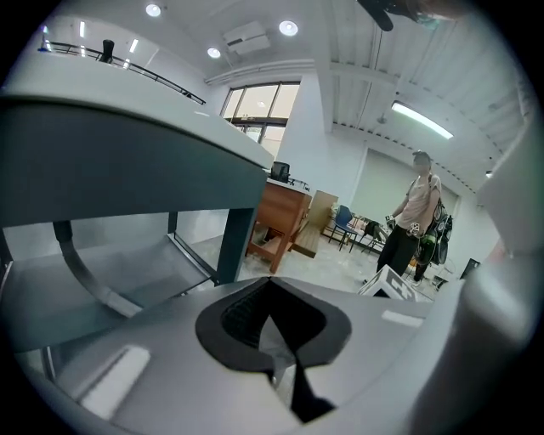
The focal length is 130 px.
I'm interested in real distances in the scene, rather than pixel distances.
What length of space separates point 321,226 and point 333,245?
0.930m

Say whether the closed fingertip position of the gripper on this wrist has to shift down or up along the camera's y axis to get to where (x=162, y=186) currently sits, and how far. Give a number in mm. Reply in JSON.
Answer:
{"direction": "up", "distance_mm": 79}

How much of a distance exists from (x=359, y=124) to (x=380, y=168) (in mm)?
1260

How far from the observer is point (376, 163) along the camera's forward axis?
263.9 cm

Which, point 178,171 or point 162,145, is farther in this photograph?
point 178,171

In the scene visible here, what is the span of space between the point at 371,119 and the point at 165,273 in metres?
3.816

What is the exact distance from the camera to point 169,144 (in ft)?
0.289

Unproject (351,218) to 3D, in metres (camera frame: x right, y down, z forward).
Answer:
(1.775, 0.091, 2.422)

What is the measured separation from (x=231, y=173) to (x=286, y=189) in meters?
0.822

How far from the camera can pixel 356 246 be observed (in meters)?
2.797

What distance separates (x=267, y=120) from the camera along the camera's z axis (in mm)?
3838

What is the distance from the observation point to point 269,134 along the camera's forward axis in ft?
12.997

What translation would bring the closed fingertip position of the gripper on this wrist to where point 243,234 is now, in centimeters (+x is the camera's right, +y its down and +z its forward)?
(-6.0, -1.0, 16.7)

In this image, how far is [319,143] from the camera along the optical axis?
309.0 centimetres

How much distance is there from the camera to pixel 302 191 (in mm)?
905

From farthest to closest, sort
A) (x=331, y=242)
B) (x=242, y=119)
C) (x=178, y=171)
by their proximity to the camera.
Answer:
(x=242, y=119), (x=331, y=242), (x=178, y=171)

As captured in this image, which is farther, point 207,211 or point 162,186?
point 207,211

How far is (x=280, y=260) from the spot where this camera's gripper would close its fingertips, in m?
0.981

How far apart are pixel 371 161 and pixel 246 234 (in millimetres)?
3965

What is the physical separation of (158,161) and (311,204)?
136.63 inches

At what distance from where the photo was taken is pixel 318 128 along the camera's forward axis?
3.033 m

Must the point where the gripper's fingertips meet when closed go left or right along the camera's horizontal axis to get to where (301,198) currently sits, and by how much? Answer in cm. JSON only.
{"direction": "right", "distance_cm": 24.2}

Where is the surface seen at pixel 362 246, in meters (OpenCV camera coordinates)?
(2.537, 0.863, 2.908)

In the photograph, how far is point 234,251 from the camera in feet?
0.965

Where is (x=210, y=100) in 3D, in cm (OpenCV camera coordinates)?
(-268.2, -540.2, 459.0)

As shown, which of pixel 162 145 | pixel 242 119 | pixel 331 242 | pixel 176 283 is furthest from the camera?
pixel 242 119
